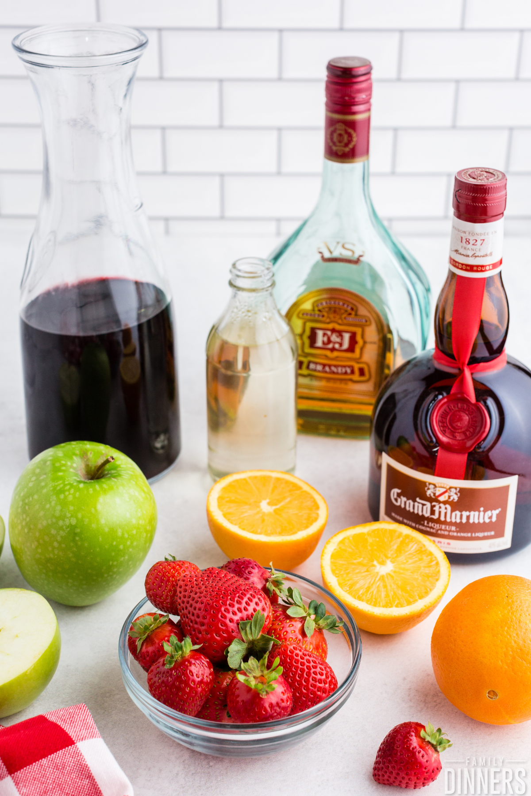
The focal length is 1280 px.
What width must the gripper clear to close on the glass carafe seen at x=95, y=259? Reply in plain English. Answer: I'd put it at 7.9 cm.
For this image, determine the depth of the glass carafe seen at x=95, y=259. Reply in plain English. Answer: That's 77.6 cm.
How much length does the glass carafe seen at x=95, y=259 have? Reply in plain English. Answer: That's around 27.3 cm.
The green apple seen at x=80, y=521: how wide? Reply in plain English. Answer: Maybe 7.8 cm.
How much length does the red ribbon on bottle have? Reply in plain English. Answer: Roughly 11.3 cm at its longest.
